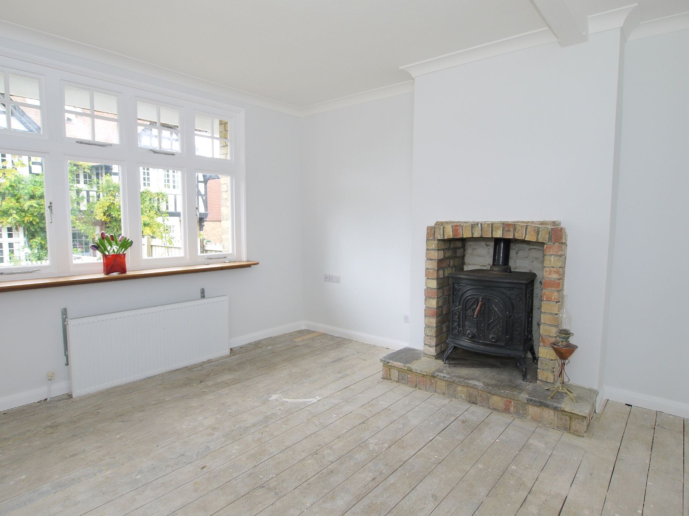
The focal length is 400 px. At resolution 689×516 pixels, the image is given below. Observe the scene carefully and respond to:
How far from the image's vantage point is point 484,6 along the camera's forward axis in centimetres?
256

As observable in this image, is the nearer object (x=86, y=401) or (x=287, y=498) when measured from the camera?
(x=287, y=498)

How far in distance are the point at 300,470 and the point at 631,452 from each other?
6.40 ft

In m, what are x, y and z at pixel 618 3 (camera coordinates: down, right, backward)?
(-1.57, 1.68, -2.53)

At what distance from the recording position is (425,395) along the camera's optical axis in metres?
3.14

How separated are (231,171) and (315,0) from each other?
2211 mm

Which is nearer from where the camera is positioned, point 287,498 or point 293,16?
point 287,498

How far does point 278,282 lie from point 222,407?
6.84ft

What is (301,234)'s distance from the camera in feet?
16.7

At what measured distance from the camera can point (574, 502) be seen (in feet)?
6.50

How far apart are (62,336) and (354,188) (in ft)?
10.2

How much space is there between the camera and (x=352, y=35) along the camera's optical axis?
292cm

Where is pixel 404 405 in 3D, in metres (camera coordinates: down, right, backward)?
(1.09, 0.44, -2.96)

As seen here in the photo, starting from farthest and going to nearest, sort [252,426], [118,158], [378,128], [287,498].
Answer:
[378,128] > [118,158] > [252,426] > [287,498]

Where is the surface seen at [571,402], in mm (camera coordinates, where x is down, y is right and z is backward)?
(941, 1472, -2660)

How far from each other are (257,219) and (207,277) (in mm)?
919

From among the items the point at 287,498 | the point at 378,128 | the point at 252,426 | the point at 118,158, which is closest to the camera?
the point at 287,498

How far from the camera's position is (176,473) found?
213 centimetres

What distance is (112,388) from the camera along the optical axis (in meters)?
3.18

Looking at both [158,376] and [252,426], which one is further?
[158,376]

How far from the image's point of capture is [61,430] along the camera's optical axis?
255 centimetres

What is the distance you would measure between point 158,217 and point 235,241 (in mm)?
898

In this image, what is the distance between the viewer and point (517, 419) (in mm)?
2766
